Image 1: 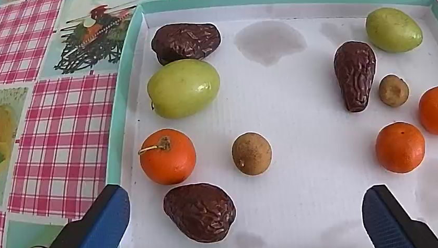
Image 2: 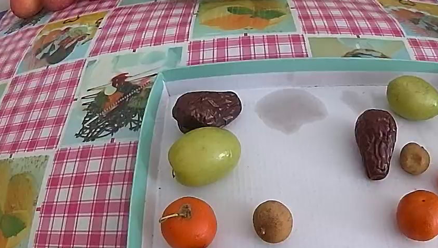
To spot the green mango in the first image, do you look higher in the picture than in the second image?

Yes

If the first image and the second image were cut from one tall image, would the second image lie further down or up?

Up

